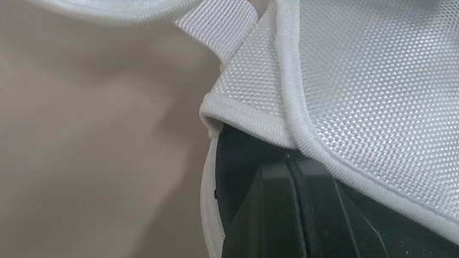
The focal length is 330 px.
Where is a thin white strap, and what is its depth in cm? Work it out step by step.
Position in the image: (220, 23)
Edge pixels: (201, 3), (243, 39)
Size in pixels = √((243 - 201)² + (39 - 3)²) = 55 px
True size ≈ 1.8 cm
Depth = focal length · true size / size in pixels = 330 · 1.8 / 55 = 10.8 cm
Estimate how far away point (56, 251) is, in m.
0.096
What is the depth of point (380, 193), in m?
0.091
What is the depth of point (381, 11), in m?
0.108
